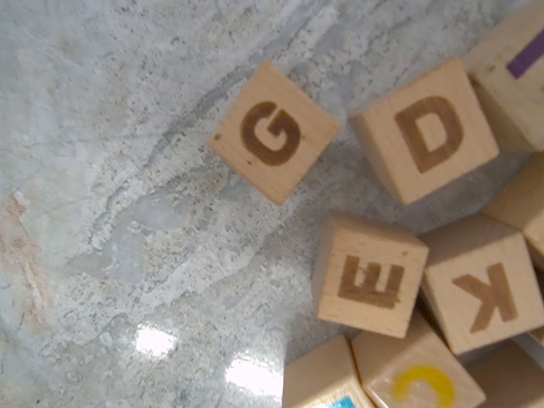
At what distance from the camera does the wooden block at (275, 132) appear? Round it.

About 0.12 meters

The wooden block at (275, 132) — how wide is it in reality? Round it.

About 0.03 meters

